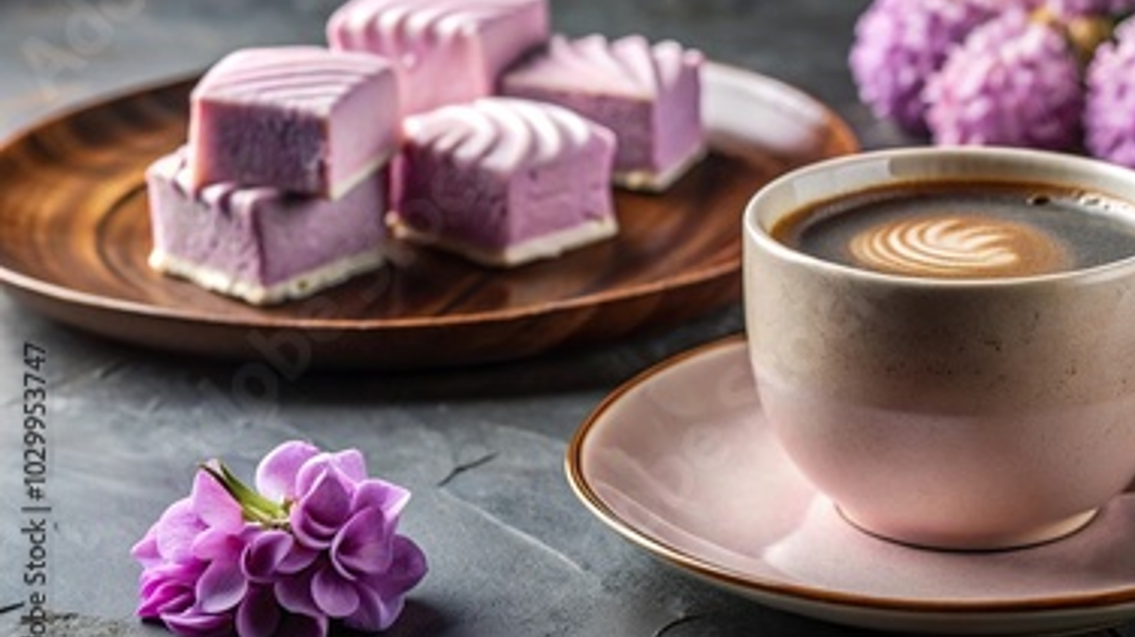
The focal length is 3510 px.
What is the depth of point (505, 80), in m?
0.94
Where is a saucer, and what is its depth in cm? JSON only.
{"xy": [843, 575], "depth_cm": 66.1}
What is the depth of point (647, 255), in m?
0.87
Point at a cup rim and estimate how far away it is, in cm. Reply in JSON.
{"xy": [979, 155], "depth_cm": 70.9}
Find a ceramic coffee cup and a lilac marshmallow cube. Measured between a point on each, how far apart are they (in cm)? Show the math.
Ceramic coffee cup: pixel (997, 348), depth: about 64.3 cm
Lilac marshmallow cube: pixel (264, 233), depth: about 83.1 cm
Offset across the image: about 16.3 cm
Depth offset = 83.1 - 64.3 = 18.8 cm
Distance = sqrt(offset across the image^2 + depth offset^2) = sqrt(16.3^2 + 18.8^2) = 24.9 cm
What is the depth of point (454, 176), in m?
0.87
